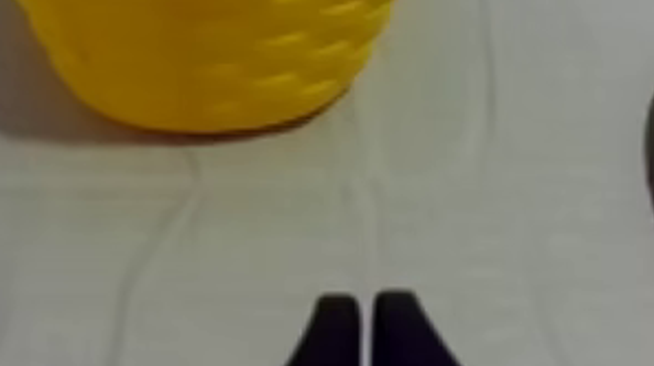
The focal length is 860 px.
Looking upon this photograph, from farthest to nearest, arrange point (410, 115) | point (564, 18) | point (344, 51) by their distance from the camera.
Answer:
point (564, 18)
point (410, 115)
point (344, 51)

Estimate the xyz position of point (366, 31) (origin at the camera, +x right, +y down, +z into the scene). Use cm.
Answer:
(1.7, -6.4, 36.1)

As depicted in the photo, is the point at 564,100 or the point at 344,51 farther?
the point at 564,100

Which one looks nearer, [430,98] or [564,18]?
[430,98]

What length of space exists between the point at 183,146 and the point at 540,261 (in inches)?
6.50

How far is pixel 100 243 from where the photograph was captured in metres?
0.341

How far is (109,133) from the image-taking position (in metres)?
0.380

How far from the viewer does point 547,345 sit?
1.080 ft

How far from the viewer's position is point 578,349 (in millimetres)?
328

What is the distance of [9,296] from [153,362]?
65 millimetres

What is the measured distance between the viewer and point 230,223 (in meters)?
0.355

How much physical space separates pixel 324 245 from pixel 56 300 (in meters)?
0.112

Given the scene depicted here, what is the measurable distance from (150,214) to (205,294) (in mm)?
46

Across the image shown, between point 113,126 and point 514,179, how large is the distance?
186 mm

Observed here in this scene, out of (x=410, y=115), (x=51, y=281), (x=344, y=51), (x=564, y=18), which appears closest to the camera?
(x=51, y=281)

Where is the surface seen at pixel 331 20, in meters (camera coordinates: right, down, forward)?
(0.002, -0.065, 0.338)

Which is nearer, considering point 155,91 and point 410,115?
point 155,91

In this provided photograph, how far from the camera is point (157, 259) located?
0.340m

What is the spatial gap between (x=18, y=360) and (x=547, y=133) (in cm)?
26.7

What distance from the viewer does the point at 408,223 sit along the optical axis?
0.366 meters

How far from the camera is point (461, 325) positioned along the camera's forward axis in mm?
332

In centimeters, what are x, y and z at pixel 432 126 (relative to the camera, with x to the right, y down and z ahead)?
(5.1, -2.7, 40.8)

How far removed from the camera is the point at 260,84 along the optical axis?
0.356m
